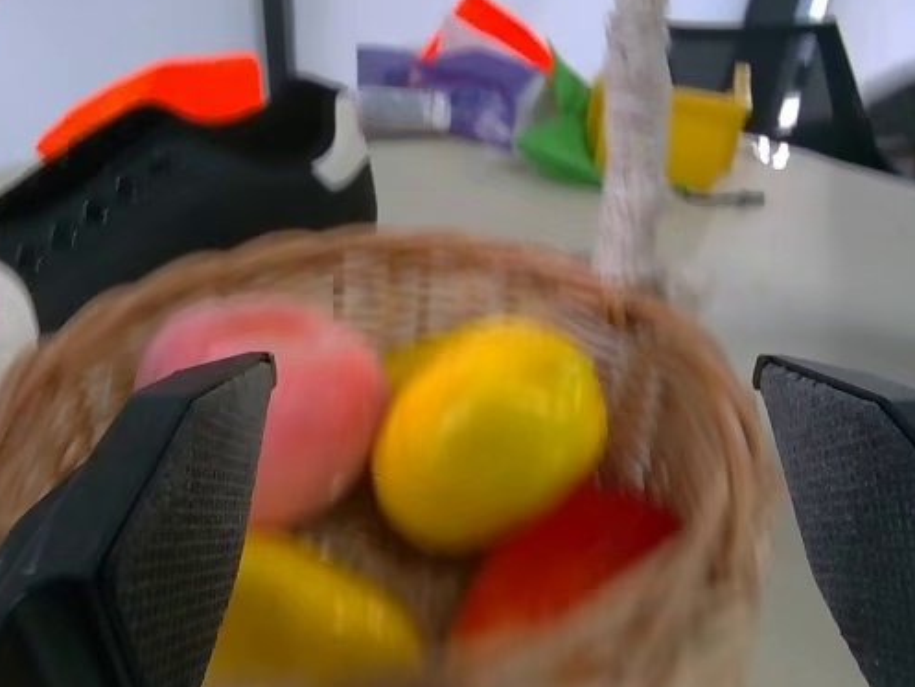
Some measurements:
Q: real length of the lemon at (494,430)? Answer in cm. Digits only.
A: 7.2
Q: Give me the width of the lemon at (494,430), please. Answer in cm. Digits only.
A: 5.1
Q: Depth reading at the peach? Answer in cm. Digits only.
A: 20.9
